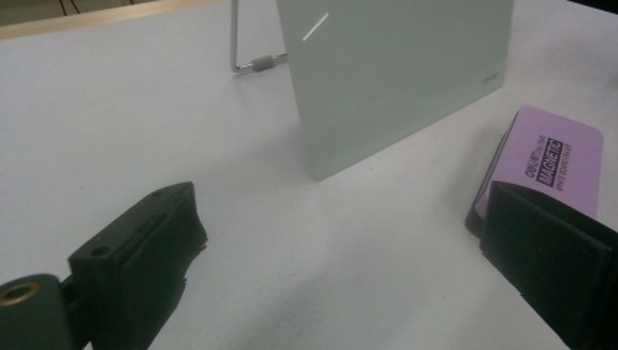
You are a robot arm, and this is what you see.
Q1. the depth at the spot at (295, 142)?
A. 22.8 cm B. 37.9 cm
A1. A. 22.8 cm

Q2. depth of the spot at (214, 311)
A. 4.9 cm B. 8.4 cm C. 14.5 cm
A2. C. 14.5 cm

Q3. Is the spot at (424, 273) set back farther from the camera than the spot at (497, 196)?
A. No B. Yes
A3. B. Yes

Q4. closer one? the spot at (194, 288) / the spot at (321, 102)
A. the spot at (321, 102) B. the spot at (194, 288)
A4. B. the spot at (194, 288)

Q5. How far is the spot at (214, 311) away from the spot at (497, 196)?
A. 7.0 cm B. 2.2 cm C. 12.6 cm D. 3.9 cm
A5. C. 12.6 cm

Q6. Give the depth of the spot at (44, 212) relative to the camera.
A. 18.0 cm B. 2.6 cm C. 9.4 cm D. 4.9 cm
A6. A. 18.0 cm

Q7. Estimate how far the spot at (424, 273) lies from the spot at (194, 288) in the physical scene.
A. 4.3 cm B. 11.5 cm C. 7.0 cm D. 19.0 cm
A7. B. 11.5 cm

